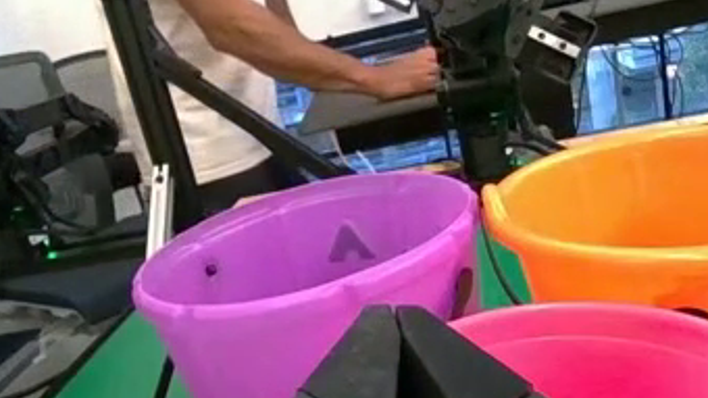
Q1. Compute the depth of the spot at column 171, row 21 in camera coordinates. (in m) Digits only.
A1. 0.907

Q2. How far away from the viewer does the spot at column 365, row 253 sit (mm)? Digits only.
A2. 422

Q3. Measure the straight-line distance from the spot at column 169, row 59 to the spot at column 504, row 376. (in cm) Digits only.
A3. 73.1

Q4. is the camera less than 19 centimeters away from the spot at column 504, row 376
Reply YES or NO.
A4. YES

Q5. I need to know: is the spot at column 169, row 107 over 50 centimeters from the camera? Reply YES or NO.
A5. YES

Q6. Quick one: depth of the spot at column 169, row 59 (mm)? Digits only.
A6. 753

